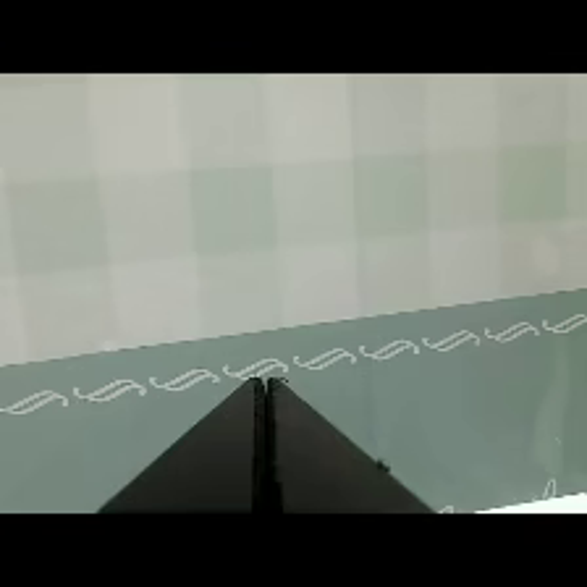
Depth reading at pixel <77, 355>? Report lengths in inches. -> About 11.1 inches.
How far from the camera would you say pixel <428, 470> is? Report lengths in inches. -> About 13.1 inches.
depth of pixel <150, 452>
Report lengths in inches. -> Roughly 11.6 inches from the viewpoint.
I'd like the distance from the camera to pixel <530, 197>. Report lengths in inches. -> Maybe 12.7 inches.
